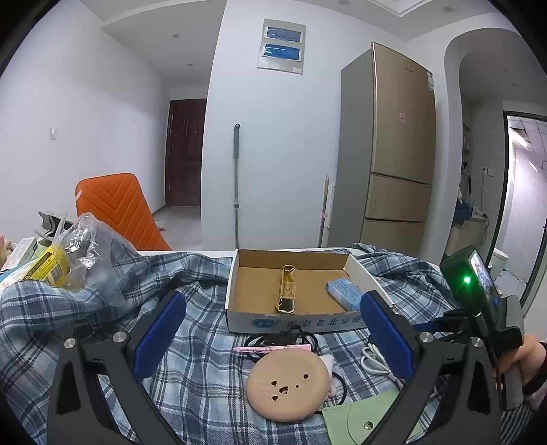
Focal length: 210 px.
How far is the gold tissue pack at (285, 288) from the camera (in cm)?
25.6
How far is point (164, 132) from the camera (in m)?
3.339
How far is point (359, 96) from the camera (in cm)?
101.9
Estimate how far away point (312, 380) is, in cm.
15.5
